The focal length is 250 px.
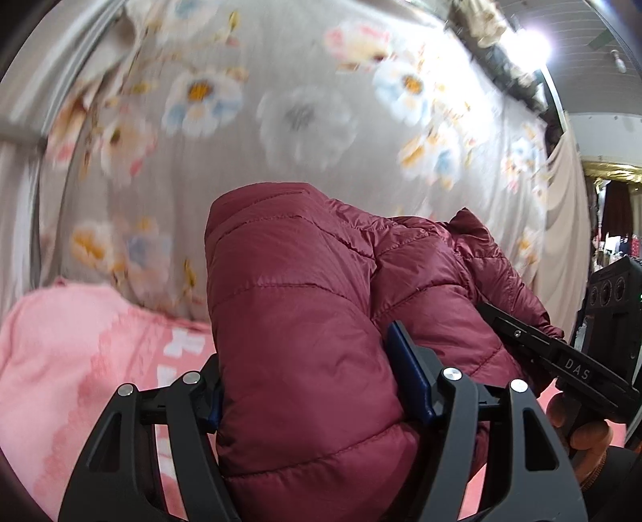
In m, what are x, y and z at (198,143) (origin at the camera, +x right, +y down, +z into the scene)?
(-0.244, -0.232, 0.407)

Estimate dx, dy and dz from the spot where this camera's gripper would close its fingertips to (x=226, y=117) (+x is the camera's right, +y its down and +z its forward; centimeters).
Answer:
(-18.8, -32.1, 27.5)

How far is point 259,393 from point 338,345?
30mm

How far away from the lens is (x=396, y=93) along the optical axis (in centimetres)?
50.3

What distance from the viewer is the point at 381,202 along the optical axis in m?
0.581

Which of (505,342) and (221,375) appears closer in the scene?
(221,375)

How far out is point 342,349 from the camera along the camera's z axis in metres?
0.076

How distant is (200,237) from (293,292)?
46.3cm

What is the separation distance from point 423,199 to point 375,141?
0.774ft

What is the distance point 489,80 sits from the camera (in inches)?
25.66

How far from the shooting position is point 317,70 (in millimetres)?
422

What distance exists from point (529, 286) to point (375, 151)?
0.906m

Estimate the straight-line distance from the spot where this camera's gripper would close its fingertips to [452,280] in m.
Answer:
0.090

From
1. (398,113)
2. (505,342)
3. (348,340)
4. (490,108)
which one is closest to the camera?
(348,340)

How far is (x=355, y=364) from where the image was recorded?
0.075m

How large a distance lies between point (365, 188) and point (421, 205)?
0.721 feet

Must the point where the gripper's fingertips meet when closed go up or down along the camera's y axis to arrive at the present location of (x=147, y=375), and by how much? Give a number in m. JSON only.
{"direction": "down", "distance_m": 0.184}

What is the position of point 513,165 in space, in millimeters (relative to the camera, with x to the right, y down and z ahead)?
(860, -425, 789)

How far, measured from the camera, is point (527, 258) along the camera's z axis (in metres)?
0.780

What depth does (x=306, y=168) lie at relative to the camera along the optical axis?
1.580 feet

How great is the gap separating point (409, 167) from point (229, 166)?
44.5 centimetres

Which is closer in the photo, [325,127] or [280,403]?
[280,403]

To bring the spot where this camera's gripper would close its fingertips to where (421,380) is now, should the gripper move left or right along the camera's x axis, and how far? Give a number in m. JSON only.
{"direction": "right", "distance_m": 0.034}

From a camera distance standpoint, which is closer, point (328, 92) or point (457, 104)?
point (328, 92)

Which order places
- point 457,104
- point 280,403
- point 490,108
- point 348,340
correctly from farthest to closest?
point 490,108, point 457,104, point 348,340, point 280,403

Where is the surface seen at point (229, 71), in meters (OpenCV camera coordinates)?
(-0.189, -0.391, 0.373)

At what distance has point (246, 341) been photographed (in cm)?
7.6
